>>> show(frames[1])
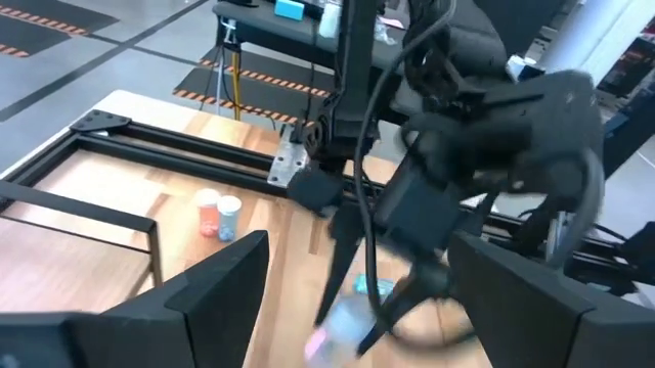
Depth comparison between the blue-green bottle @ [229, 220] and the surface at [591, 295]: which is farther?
blue-green bottle @ [229, 220]

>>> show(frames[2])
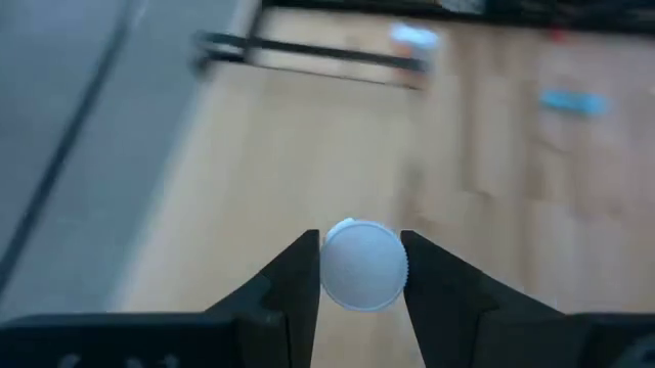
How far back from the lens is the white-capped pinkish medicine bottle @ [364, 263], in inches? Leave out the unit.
3.7

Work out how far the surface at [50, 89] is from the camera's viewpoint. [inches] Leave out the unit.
61.1

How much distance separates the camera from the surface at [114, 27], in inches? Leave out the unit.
65.7

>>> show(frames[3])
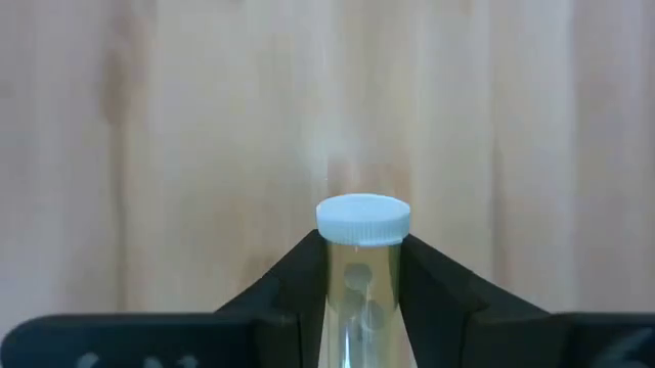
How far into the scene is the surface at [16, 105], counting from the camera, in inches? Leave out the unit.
6.0

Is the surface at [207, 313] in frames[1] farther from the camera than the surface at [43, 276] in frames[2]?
No

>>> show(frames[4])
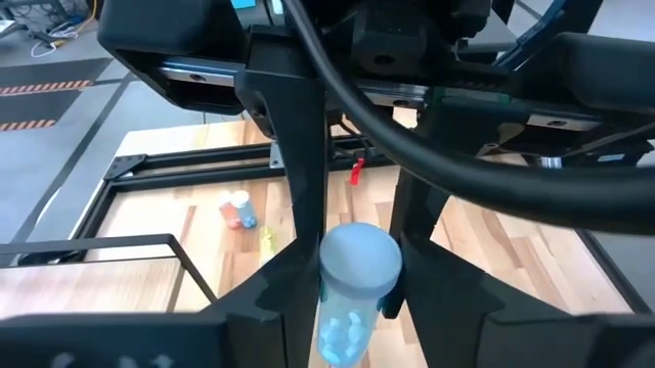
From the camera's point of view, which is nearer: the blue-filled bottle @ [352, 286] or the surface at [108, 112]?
blue-filled bottle @ [352, 286]

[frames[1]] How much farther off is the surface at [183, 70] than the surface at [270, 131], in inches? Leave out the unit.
70.3

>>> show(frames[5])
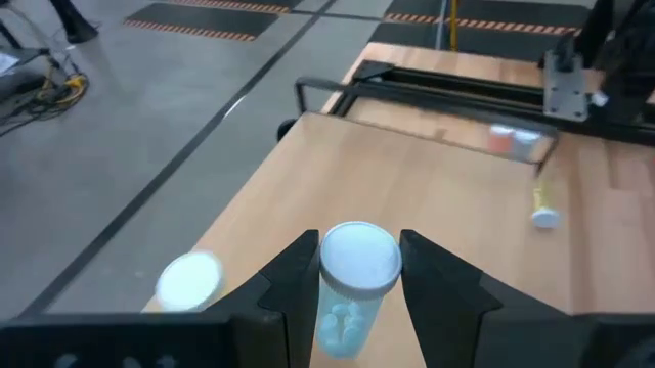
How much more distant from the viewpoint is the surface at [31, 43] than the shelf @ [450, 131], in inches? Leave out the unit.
79.2

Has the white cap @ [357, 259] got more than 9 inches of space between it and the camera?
No

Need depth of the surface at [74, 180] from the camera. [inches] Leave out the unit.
66.7

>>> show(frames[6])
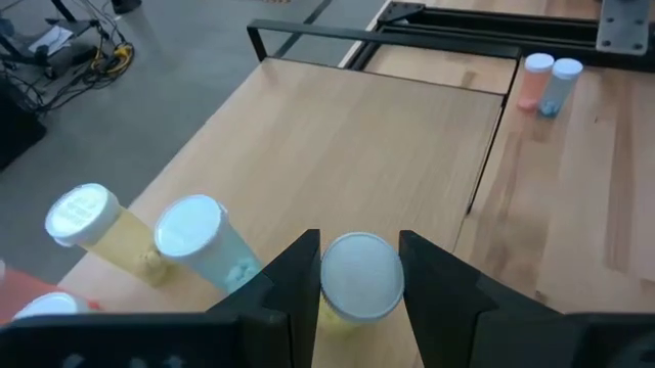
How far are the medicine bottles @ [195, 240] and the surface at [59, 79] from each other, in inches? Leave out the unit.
119.2

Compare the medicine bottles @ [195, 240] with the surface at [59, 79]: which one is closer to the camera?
medicine bottles @ [195, 240]

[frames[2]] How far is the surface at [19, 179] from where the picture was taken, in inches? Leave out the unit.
55.0

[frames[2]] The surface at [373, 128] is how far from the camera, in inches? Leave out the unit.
11.2

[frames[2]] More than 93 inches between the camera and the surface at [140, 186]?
No

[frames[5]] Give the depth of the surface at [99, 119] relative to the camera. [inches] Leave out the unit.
79.8

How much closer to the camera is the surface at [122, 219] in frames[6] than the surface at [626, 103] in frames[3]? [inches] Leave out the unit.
1.3

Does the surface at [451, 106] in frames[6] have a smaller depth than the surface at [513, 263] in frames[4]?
Yes

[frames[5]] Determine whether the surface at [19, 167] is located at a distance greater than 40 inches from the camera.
Yes

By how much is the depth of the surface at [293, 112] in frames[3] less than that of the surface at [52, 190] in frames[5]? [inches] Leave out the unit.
58.8

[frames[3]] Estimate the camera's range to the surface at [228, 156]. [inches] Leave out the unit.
6.3

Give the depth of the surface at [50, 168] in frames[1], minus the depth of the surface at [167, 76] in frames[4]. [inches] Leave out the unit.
12.1

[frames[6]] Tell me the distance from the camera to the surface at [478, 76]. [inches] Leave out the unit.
17.4

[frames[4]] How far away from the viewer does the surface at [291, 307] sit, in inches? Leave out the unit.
2.5

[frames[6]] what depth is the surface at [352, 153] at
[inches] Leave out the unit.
8.2

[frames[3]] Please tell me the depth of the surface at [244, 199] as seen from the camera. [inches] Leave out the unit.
6.3

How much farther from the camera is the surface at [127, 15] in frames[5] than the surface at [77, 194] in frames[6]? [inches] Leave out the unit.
113.6

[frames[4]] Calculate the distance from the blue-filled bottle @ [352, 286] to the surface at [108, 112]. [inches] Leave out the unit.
109.0

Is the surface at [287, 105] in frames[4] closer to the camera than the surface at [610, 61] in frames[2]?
Yes

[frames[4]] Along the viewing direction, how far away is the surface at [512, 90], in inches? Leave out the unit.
4.7

